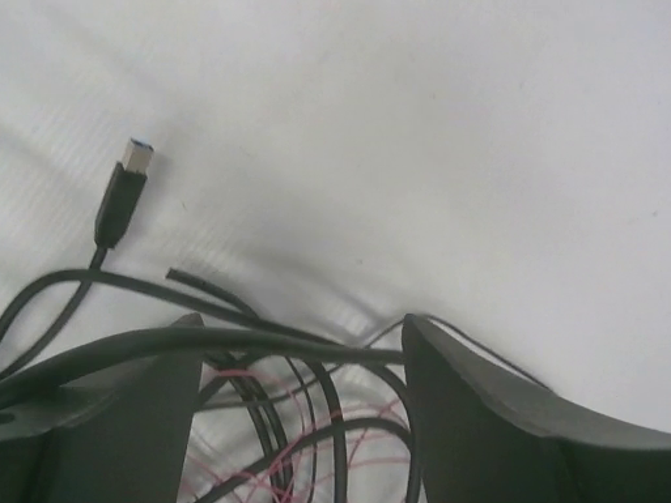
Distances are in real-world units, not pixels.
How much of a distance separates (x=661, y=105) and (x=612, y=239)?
0.300 feet

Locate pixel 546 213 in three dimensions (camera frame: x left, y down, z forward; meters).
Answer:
(-0.127, -0.023, 0.314)

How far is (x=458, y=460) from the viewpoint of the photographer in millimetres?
99

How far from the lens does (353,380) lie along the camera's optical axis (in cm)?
28.5

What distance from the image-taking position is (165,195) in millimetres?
271

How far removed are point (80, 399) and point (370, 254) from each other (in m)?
0.22

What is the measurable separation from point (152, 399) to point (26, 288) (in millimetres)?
194

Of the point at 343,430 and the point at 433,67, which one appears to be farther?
the point at 433,67

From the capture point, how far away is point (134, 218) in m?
0.27

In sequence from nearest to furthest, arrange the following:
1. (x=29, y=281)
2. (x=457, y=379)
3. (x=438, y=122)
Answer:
(x=457, y=379)
(x=29, y=281)
(x=438, y=122)

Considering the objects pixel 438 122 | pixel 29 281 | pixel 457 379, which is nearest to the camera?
pixel 457 379

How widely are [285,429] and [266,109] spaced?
0.583ft

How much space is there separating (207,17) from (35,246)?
0.506 feet

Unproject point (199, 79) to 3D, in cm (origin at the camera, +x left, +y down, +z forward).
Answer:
(7.4, -9.4, 27.7)

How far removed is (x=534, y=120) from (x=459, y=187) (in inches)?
2.48

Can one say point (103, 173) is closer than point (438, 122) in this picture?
Yes

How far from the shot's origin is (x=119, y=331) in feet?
0.86

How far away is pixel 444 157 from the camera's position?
302 mm

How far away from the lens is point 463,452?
0.10m

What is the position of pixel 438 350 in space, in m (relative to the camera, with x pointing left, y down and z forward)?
(-0.024, 0.023, 0.118)

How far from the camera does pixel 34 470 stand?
0.188 feet

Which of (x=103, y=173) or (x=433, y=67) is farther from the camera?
(x=433, y=67)

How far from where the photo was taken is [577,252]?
0.32 metres
